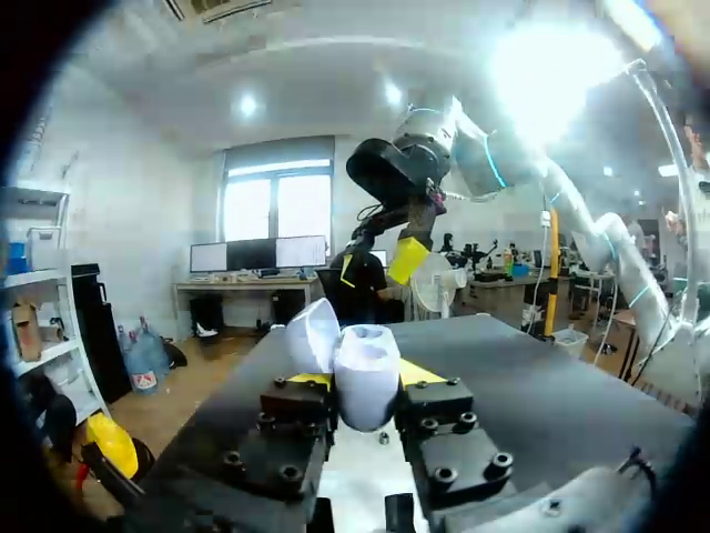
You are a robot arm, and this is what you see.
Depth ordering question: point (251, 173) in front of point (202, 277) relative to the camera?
no
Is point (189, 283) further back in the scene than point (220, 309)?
no
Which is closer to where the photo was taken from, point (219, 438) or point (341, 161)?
Looks like point (219, 438).
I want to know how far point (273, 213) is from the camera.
The camera is 286 cm from point (273, 213).
